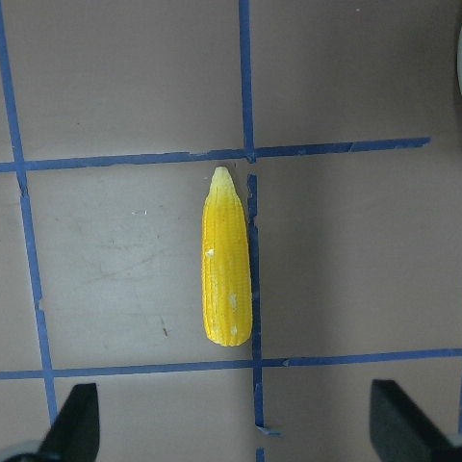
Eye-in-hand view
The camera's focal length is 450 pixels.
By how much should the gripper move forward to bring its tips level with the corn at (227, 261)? around 0.276 meters
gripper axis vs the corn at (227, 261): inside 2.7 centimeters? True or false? true
